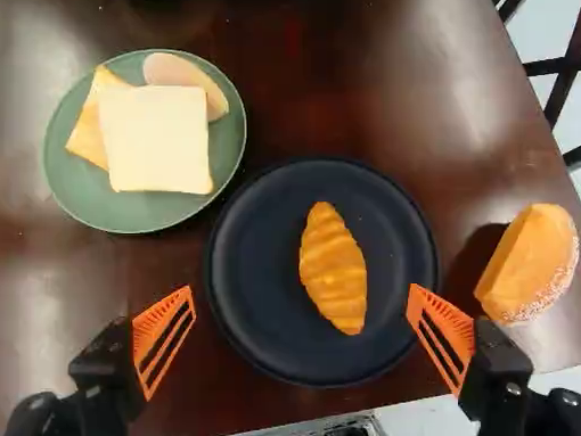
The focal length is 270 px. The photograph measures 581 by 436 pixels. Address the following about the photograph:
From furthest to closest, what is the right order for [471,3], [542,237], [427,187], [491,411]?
1. [471,3]
2. [427,187]
3. [542,237]
4. [491,411]

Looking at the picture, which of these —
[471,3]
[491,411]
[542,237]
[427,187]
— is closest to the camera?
[491,411]

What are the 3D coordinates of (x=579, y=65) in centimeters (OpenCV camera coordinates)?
(50.1, -26.6, 45.5)

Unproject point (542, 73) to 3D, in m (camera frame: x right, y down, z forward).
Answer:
(0.480, -0.276, 0.509)

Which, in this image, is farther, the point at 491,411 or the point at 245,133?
the point at 245,133

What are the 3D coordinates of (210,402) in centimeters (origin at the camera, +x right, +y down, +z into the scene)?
(-8.5, 19.5, 27.3)

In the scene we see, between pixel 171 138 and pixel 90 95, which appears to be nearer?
pixel 171 138

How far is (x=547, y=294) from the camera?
0.236 meters

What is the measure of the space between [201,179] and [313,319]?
0.665ft

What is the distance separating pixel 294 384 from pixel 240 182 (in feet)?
0.781

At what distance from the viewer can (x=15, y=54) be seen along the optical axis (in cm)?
42.7

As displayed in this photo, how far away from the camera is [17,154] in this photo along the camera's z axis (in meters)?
0.375

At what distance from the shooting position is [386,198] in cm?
32.0

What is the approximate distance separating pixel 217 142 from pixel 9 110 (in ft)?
1.015

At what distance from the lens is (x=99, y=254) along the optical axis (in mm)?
328

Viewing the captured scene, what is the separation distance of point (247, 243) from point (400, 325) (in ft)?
0.631

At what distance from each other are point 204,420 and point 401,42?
54.4cm

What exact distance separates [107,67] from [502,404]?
1.692 ft

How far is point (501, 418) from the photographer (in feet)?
0.282

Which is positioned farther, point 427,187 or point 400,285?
point 427,187

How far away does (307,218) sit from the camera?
327mm

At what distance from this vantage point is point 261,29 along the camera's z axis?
420mm

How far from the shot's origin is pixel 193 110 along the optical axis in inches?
12.07
